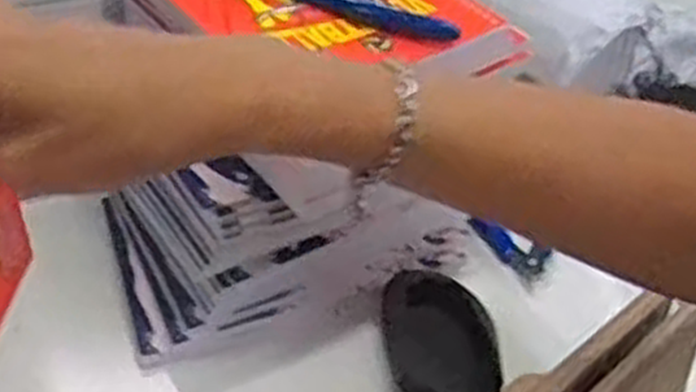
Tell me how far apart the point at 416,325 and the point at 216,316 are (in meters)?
0.116

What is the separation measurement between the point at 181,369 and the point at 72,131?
0.948 ft

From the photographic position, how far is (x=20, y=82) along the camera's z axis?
0.920 feet

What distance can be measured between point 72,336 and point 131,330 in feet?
0.154

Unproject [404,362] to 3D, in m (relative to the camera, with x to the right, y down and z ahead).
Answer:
(0.031, 0.093, 0.556)

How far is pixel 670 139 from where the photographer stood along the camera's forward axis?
334 mm

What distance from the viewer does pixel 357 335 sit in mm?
576

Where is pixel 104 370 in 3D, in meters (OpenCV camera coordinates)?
(-0.141, 0.100, 0.566)

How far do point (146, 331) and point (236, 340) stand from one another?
5.3 centimetres

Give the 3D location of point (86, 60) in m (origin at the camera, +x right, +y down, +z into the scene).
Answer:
(-0.080, -0.041, 0.287)

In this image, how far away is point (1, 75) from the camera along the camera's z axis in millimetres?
279

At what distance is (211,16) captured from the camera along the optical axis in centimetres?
50.7

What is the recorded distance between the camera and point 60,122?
0.942 ft

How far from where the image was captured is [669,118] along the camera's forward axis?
1.120 feet

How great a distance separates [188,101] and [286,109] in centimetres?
3.0

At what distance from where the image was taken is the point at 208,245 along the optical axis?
53.4 centimetres

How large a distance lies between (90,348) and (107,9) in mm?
206

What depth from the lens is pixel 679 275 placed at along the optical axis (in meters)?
0.360
